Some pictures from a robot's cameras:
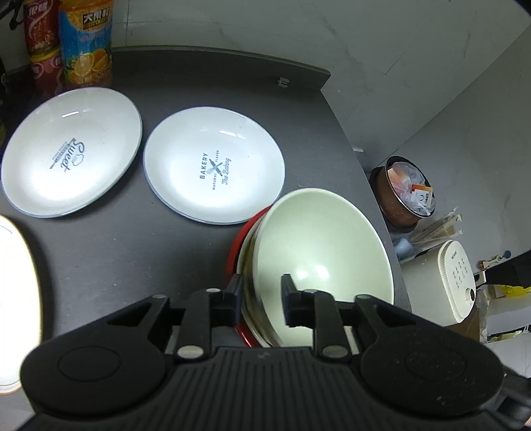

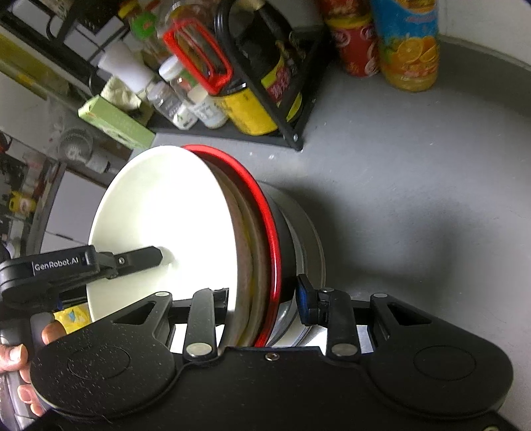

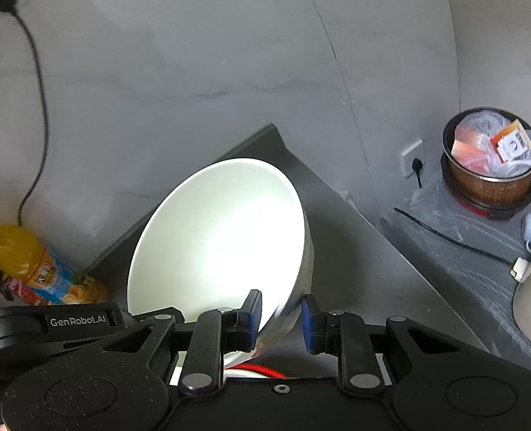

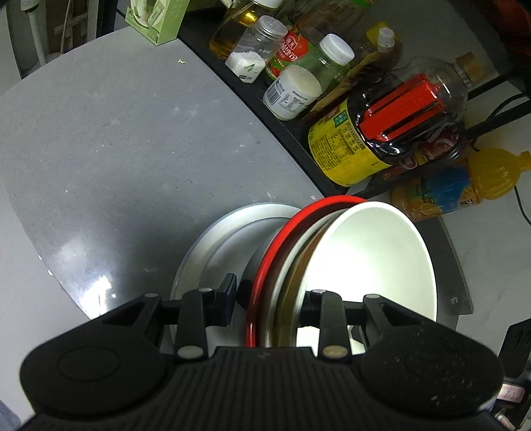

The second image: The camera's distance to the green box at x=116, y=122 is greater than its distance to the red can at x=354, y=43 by 13.2 cm.
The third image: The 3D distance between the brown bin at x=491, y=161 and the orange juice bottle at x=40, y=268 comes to 79.2 cm.
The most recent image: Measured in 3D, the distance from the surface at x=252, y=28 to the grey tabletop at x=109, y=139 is 19.7 cm.
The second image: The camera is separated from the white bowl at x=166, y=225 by 19.2 cm.
